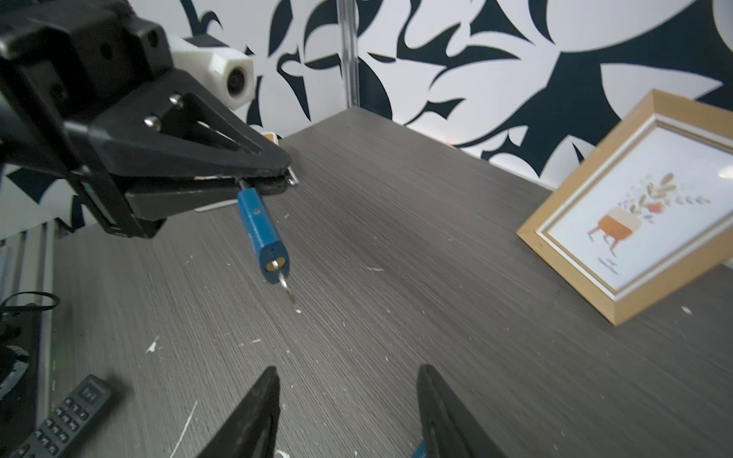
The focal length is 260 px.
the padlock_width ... 1.2 cm
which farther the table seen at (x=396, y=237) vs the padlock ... the table
